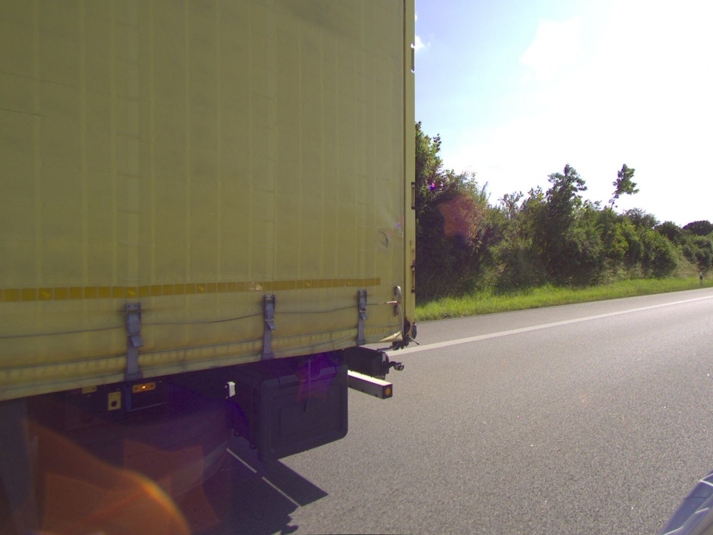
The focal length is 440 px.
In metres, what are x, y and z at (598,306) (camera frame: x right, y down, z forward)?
(8.51, 1.33, 15.51)

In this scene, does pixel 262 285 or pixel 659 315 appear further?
pixel 659 315

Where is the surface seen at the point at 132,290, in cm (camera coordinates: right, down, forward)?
(-99, 10, 195)

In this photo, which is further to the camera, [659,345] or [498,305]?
[498,305]

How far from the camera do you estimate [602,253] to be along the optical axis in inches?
1129

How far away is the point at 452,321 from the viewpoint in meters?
11.5

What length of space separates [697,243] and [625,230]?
62.6 ft

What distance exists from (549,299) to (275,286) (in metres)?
16.9

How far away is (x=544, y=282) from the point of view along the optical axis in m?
23.2

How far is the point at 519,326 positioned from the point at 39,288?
1028 cm

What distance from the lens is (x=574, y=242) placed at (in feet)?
83.8

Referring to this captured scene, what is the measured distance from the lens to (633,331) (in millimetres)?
9777

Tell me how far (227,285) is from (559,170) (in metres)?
27.6

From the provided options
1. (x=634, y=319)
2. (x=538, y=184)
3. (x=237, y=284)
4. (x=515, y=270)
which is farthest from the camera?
(x=538, y=184)

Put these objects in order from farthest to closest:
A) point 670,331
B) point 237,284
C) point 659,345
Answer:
point 670,331, point 659,345, point 237,284

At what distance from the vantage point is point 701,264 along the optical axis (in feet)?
150

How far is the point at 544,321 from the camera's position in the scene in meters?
11.5

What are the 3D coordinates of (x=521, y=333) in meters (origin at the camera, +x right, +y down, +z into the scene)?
(3.51, 1.36, 9.41)

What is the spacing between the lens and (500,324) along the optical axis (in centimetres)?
1089

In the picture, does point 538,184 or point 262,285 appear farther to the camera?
point 538,184

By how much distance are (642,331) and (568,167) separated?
58.7ft

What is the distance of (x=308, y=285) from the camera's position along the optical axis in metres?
2.58

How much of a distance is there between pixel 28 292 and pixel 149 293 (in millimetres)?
448
